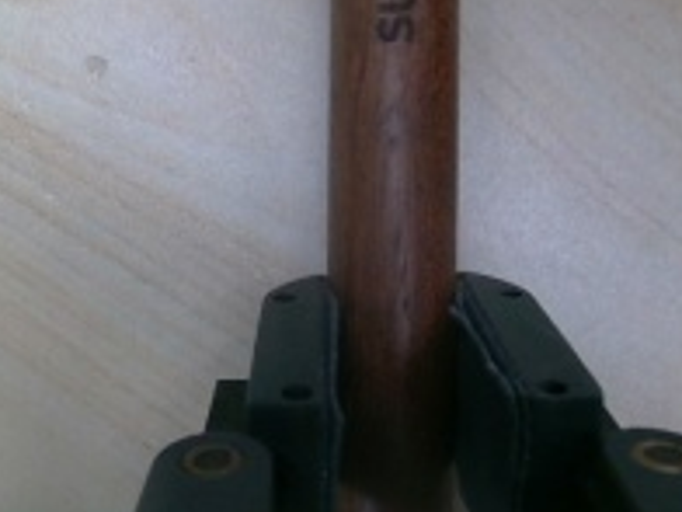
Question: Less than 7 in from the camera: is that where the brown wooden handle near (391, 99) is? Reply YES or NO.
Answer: YES

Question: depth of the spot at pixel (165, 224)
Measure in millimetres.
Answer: It's about 113 mm away.

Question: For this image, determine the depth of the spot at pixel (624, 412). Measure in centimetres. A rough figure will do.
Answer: I'd estimate 11 cm.

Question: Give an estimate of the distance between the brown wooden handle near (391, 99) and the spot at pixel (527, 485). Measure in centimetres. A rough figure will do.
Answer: About 4 cm apart.

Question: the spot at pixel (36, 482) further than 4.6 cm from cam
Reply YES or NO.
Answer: YES

